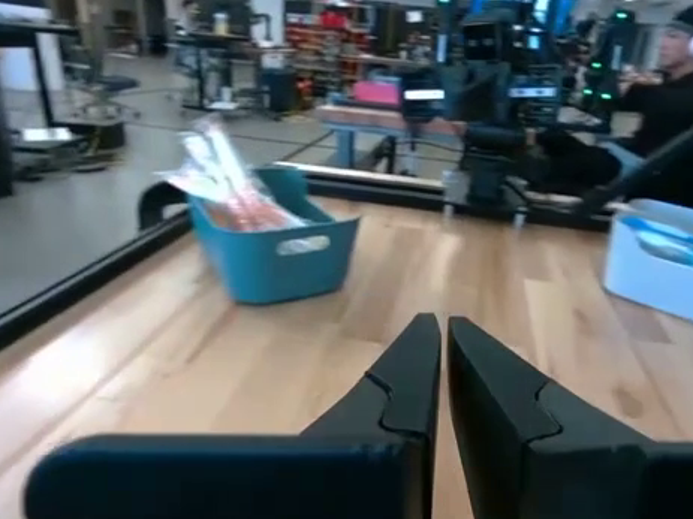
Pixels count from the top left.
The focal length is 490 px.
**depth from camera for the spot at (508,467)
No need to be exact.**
Approximately 0.06m

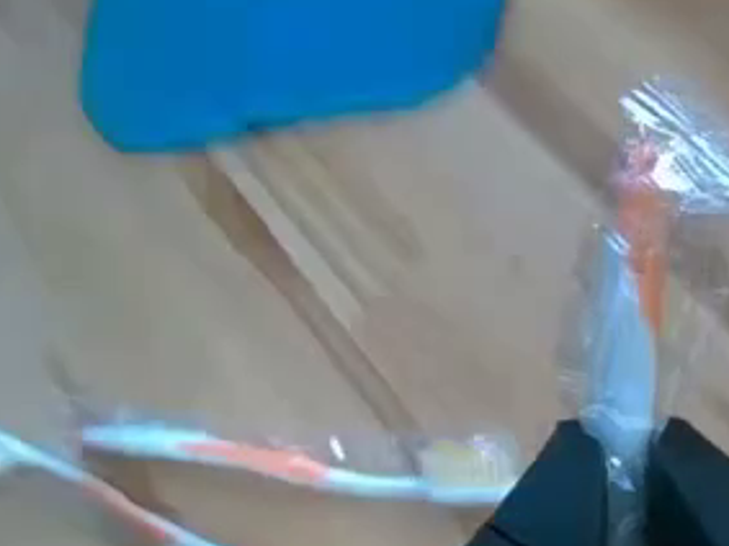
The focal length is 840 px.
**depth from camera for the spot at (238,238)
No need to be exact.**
Approximately 0.31m

